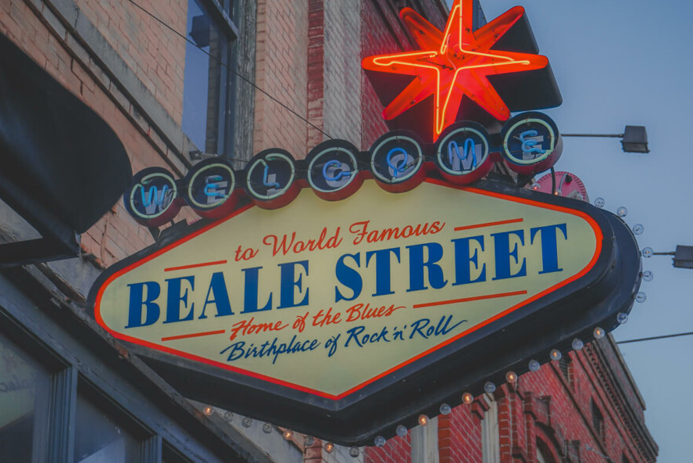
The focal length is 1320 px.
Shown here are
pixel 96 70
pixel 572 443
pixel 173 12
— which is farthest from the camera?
pixel 572 443

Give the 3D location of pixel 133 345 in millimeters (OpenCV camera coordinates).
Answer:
(-1212, 648, 7522)

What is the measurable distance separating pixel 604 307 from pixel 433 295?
947mm

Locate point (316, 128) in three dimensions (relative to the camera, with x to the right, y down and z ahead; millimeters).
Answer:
(-263, -887, 11361)

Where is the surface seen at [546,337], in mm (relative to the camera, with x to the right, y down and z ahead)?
(1103, 584, 7252)

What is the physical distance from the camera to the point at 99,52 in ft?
28.5

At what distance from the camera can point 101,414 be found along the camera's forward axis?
7.70m

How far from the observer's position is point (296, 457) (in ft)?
34.9

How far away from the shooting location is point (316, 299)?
24.8 feet

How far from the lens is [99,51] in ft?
28.5

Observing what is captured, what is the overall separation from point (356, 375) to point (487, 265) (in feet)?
3.16

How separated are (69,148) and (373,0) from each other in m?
10.4

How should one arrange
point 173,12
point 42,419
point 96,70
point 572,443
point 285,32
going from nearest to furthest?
point 42,419 → point 96,70 → point 173,12 → point 285,32 → point 572,443

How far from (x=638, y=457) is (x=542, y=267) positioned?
1915 centimetres

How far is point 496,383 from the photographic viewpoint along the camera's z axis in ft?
24.1

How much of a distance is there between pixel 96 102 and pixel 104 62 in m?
0.31

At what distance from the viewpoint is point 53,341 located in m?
7.20

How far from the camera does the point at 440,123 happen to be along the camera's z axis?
9.85 m

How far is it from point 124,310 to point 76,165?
10.4 ft

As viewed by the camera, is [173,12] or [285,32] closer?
[173,12]

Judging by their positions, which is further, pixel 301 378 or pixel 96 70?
pixel 96 70

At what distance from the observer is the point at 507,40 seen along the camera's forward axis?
408 inches
